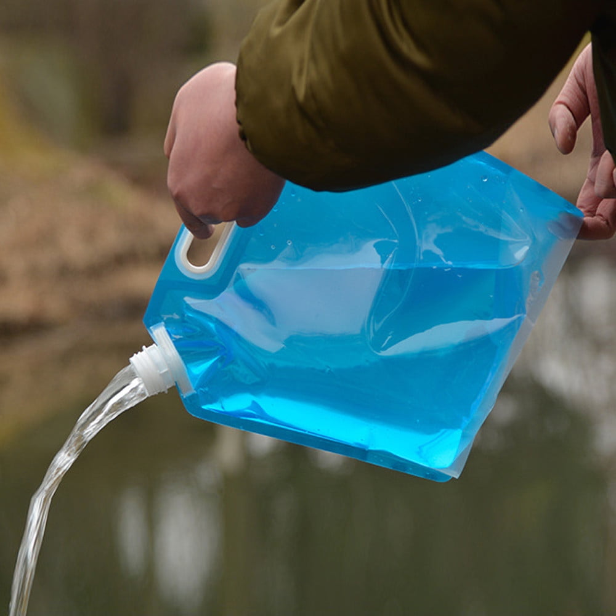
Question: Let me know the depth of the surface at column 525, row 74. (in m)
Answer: ~0.636 metres.

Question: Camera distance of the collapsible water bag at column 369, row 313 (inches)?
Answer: ~34.3 inches.

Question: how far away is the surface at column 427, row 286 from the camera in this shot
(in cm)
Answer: ~87.4 centimetres.

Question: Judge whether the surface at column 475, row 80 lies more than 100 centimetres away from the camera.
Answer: No.

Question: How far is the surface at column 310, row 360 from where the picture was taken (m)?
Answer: ~0.872 metres.

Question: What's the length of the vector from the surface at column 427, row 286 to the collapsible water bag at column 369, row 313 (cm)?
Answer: ~4.6 centimetres.

